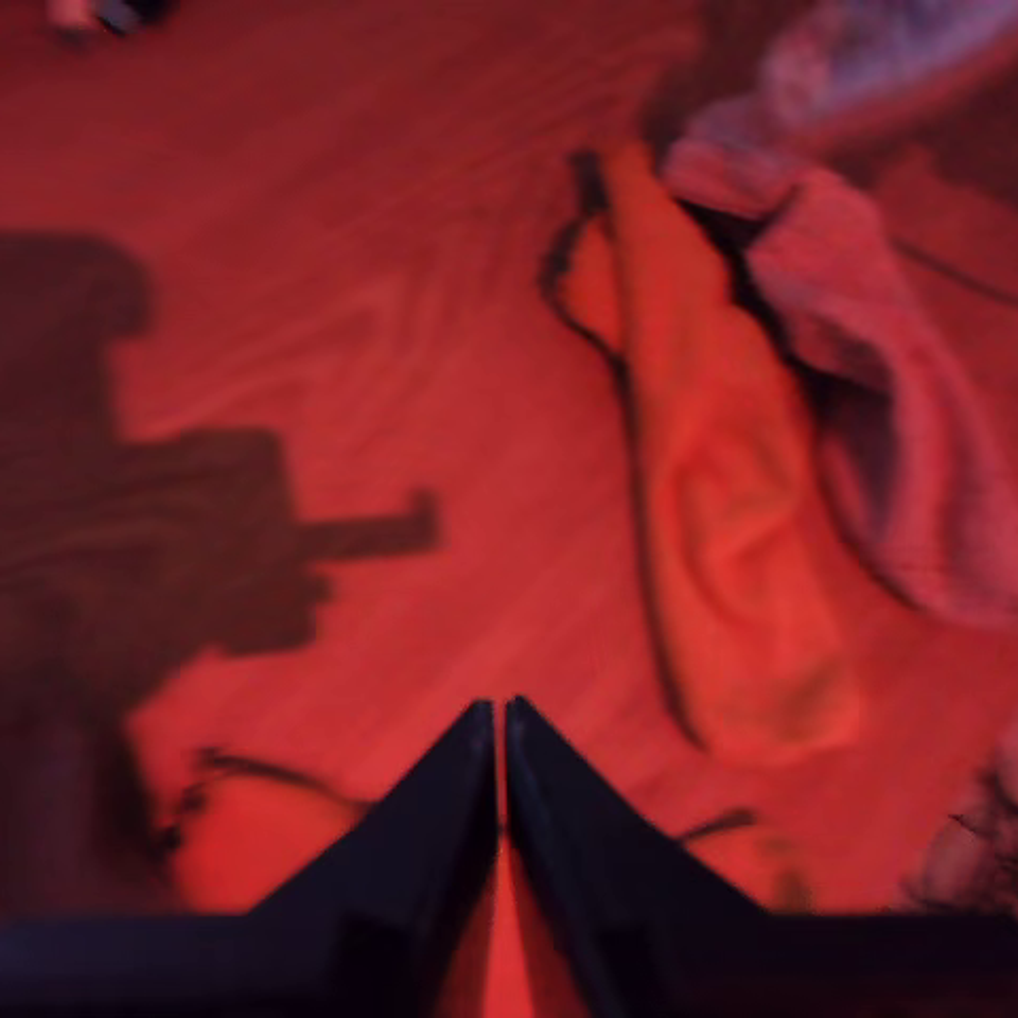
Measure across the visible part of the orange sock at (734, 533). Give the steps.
Physical span ≈ 22.2 cm
Edges: (622, 148), (799, 755)
Span in pixels = √((799 − 622)² + (755 − 148)²) = 632 px
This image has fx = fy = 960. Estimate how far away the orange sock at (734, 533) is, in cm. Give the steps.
Depth = focal length × physical span ÷ span in pixels = 960 × 22.2 ÷ 632 = 33.7 cm
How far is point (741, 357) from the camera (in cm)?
32.9
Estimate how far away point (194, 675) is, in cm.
29.8
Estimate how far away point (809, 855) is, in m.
0.35
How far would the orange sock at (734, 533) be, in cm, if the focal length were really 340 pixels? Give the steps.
Depth = focal length × physical span ÷ span in pixels = 340 × 22.2 ÷ 632 = 11.9 cm
